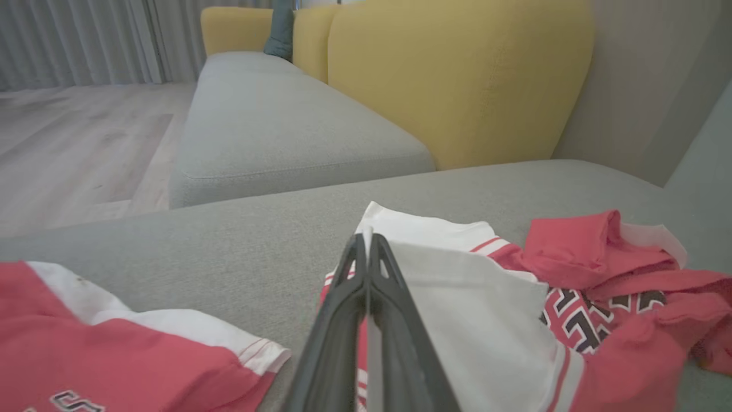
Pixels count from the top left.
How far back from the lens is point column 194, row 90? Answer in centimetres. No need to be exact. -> 256
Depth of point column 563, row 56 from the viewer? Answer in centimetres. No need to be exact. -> 56
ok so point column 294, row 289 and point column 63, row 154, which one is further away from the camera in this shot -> point column 63, row 154
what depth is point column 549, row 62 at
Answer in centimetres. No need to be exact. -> 55
